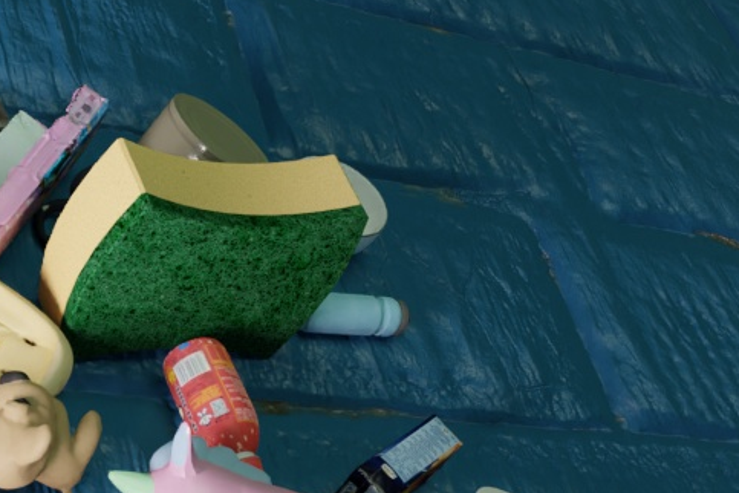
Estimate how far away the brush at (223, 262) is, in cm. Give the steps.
Edge pixels: (44, 248), (358, 248)
Physical size across the view: about 27.2 cm
Size in pixels = 358 - 44 = 314 px
Focal length: about 1400 px
Distance = focal length * physical size / size in pixels = 1400 * 27.2 / 314 = 121.3 cm
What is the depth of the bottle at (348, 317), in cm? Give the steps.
Edge pixels: (312, 313), (408, 319)
Physical size across the view: about 9.6 cm
Size in pixels = sqrt((408 - 312)^2 + (319 - 313)^2) = 96 px
Distance = focal length * physical size / size in pixels = 1400 * 9.6 / 96 = 140.0 cm
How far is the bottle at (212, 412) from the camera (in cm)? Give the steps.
Edge pixels: (196, 338), (259, 469)
Physical size across the view: about 12.5 cm
Size in pixels = sqrt((259 - 196)^2 + (469 - 338)^2) = 145 px
Distance = focal length * physical size / size in pixels = 1400 * 12.5 / 145 = 120.7 cm
